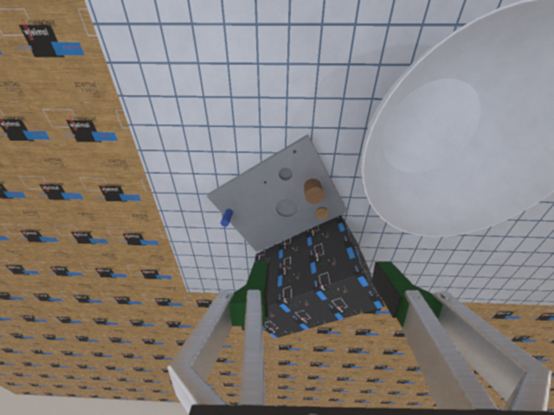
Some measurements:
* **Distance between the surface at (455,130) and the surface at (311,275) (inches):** 12.0
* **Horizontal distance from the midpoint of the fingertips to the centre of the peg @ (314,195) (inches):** 2.2
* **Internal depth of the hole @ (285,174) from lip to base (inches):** 0.5
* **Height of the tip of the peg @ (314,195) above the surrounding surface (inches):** 1.3
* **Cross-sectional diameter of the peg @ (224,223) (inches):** 0.6
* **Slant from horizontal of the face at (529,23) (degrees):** 64
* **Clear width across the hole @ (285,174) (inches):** 0.9
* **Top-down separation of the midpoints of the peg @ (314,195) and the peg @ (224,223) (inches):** 6.2
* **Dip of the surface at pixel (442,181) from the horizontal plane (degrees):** 49
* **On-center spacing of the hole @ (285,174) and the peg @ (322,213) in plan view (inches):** 3.9
